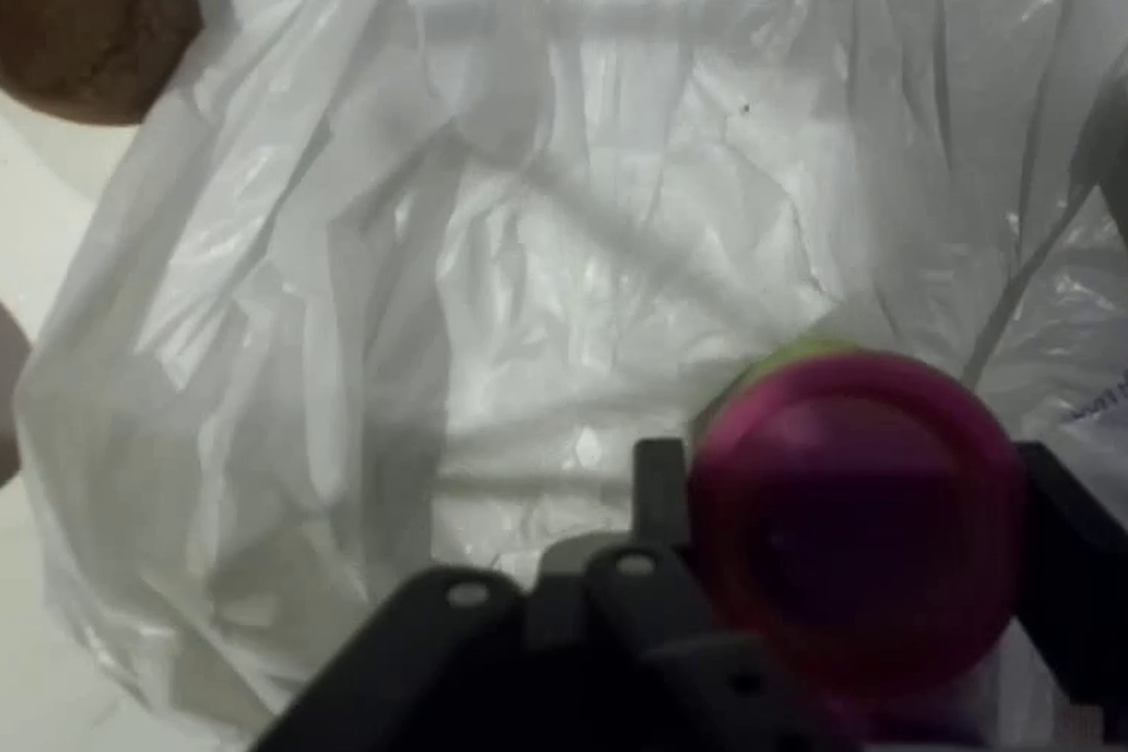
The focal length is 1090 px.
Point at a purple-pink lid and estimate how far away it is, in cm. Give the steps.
Position in the image: (855, 460)
Edges: (857, 352), (857, 700)
Apparent size = 700 - 352 = 348 px
Actual size ≈ 5.1 cm
Depth = focal length × actual size / apparent size = 1090 × 5.1 / 348 = 16.0 cm
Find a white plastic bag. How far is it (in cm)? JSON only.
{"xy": [649, 99], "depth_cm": 20.4}
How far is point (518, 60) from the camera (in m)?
0.193
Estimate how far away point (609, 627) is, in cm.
11.4
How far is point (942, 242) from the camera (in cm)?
20.8
